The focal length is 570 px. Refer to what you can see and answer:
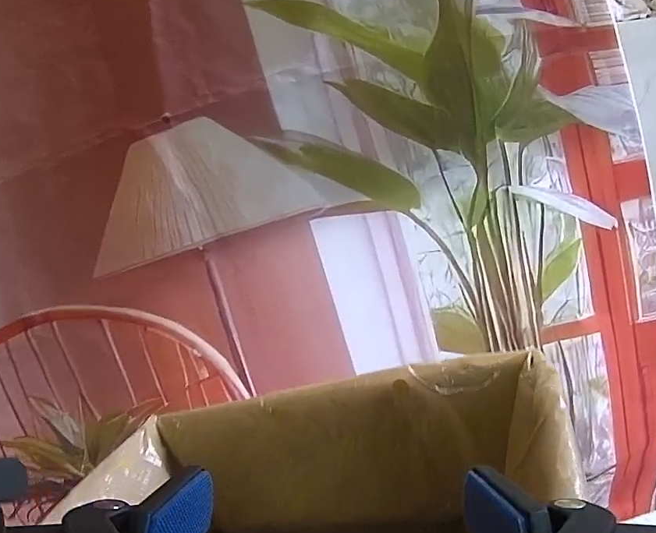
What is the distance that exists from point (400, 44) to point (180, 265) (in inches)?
12.16

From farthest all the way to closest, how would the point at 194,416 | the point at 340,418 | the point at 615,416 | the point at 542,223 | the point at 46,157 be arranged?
1. the point at 615,416
2. the point at 542,223
3. the point at 46,157
4. the point at 194,416
5. the point at 340,418

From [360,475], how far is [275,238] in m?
0.265

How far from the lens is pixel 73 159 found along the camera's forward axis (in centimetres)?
53.5

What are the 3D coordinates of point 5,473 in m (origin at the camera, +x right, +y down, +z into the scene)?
(-0.131, 0.080, 0.199)

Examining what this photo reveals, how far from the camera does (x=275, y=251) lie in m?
0.575

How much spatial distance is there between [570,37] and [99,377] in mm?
620

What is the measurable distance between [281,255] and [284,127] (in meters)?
0.125

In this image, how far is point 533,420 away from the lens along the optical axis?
291mm

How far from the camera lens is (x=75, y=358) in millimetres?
575

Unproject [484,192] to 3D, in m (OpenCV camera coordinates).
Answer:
(0.157, -0.076, 0.574)

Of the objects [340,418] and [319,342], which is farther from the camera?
[319,342]

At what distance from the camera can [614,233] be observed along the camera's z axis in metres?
0.598

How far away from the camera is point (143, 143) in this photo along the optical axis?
1.767 ft

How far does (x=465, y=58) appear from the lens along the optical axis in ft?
1.797

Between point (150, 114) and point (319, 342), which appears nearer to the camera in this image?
point (150, 114)

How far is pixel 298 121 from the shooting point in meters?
0.551

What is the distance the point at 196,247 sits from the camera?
0.566 meters

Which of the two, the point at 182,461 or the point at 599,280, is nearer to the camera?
the point at 182,461

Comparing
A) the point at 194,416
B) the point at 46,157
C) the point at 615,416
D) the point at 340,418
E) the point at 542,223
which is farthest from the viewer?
the point at 615,416

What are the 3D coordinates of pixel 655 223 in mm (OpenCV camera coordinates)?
(377, -59, 600)

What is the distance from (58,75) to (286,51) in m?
0.228

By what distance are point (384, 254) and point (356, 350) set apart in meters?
0.104
